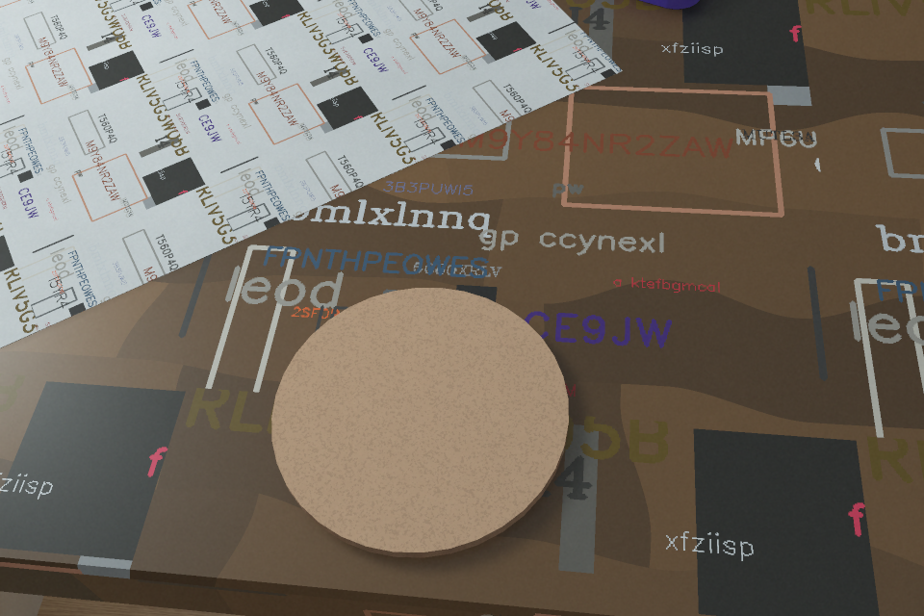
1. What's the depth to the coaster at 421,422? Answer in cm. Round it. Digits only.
28
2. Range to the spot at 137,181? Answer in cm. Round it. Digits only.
34
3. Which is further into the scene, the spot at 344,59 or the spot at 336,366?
spot at 344,59
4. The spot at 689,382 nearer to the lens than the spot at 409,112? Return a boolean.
True
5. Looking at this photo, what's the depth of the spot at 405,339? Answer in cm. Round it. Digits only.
29
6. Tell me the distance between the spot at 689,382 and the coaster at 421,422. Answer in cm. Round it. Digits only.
8
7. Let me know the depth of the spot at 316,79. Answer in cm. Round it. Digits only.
37
